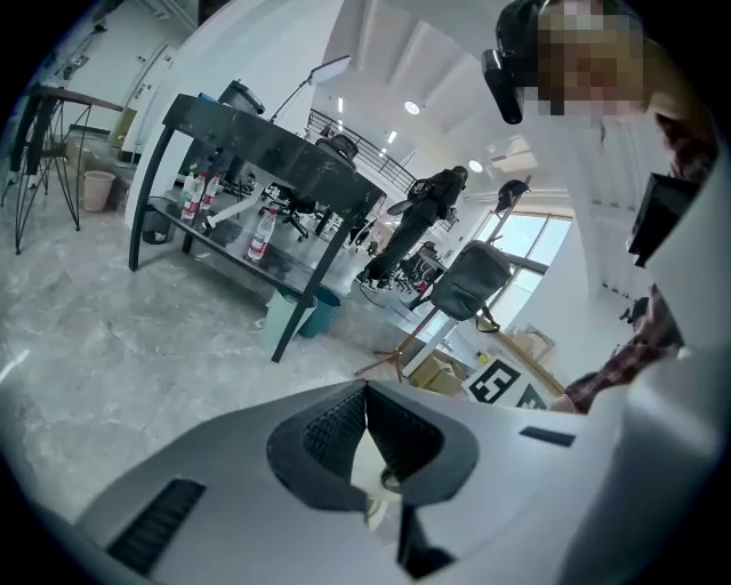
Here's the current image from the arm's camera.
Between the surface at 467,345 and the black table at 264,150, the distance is 4.41 m.
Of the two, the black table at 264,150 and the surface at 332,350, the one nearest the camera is the black table at 264,150.
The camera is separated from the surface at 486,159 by 4.08 m.
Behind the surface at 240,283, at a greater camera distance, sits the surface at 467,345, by 2.46 m.
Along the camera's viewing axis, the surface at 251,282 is 1.07 m out.
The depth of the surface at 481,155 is 4.08 m.
